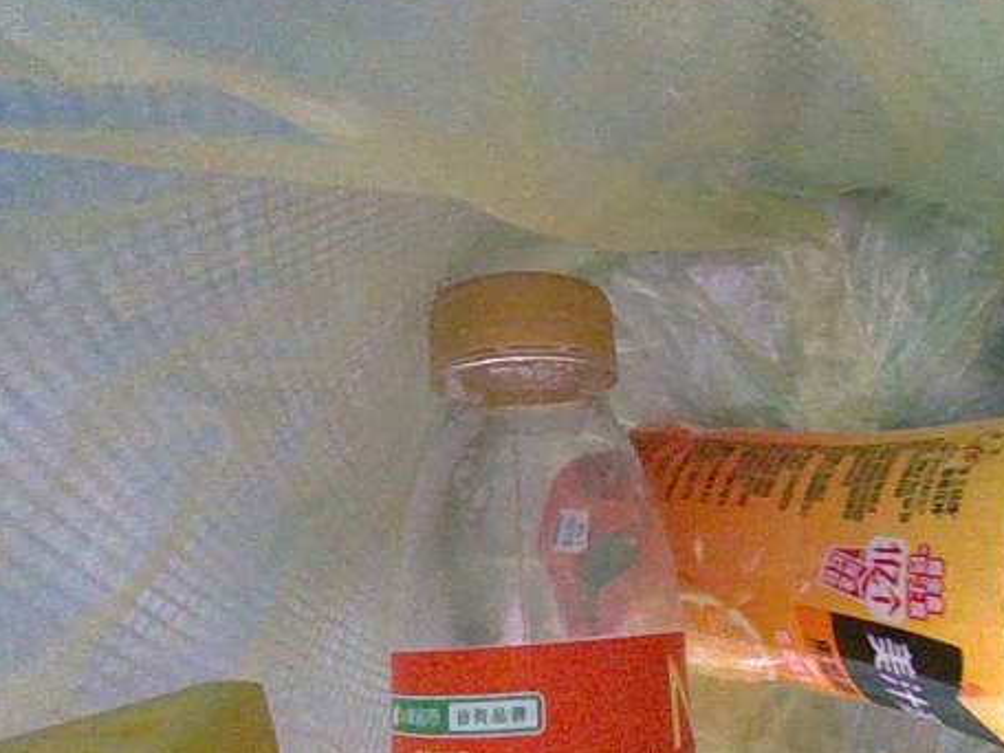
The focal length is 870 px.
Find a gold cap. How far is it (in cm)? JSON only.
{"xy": [522, 313], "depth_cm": 16.9}
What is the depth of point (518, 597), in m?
0.149
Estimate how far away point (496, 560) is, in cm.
15.2
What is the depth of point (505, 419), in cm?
16.6
